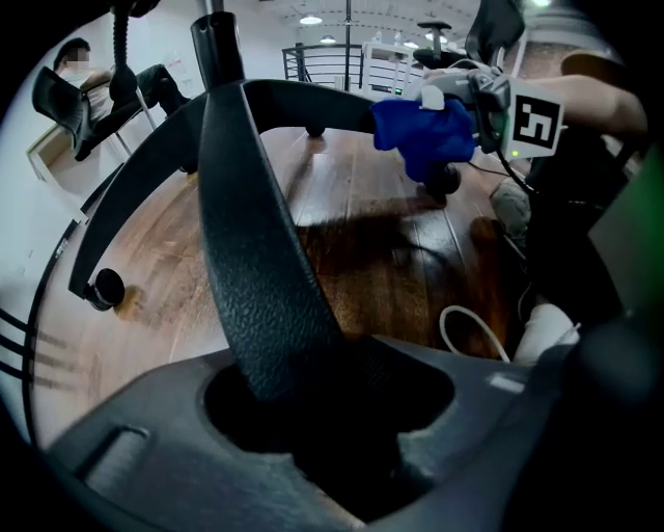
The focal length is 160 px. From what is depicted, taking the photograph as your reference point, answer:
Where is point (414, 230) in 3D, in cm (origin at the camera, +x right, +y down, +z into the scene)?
(11.8, -4.5, 20.3)

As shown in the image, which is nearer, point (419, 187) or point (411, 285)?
point (411, 285)

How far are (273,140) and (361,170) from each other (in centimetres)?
28.0

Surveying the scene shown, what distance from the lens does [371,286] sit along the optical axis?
16.4 centimetres

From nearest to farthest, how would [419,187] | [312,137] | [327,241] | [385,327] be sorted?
1. [385,327]
2. [327,241]
3. [419,187]
4. [312,137]

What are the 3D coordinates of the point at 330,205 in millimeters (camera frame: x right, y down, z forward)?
(0, -82, 219)

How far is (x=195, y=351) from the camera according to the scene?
0.123m

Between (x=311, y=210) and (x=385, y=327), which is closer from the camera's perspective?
(x=385, y=327)

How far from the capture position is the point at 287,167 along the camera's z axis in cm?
27.2

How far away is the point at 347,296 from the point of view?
0.158 m

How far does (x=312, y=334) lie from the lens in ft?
0.251

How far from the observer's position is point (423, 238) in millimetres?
196

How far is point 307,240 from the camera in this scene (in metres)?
0.189

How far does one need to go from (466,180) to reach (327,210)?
388mm

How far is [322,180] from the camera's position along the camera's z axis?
25.1cm

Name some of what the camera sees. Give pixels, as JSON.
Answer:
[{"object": "cloth", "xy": [422, 132]}, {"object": "castor", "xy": [105, 289]}]

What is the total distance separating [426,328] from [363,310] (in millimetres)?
70

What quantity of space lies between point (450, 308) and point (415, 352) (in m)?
0.106
